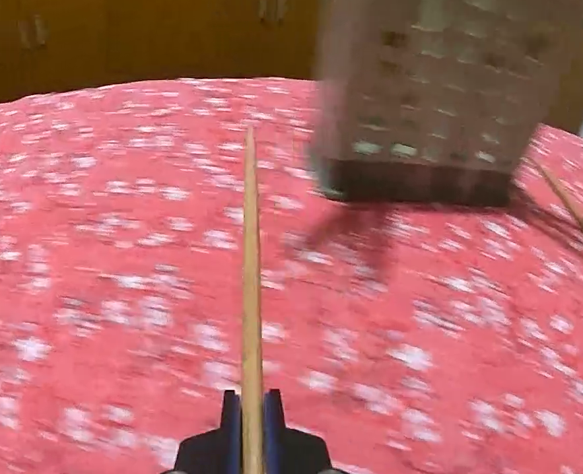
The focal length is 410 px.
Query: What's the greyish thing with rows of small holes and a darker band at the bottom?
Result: It looks like a perforated holder, probably for utensils.
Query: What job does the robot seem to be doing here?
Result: Probably putting sticks into a holder.
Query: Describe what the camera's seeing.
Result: A gripper holds a thin pointed wooden stick over a pinkish-red cloth with white flecks, with a grey holder with rows of holes and another thin stick further back.
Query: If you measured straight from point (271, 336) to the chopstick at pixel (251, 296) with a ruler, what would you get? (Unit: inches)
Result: about 0.7 inches
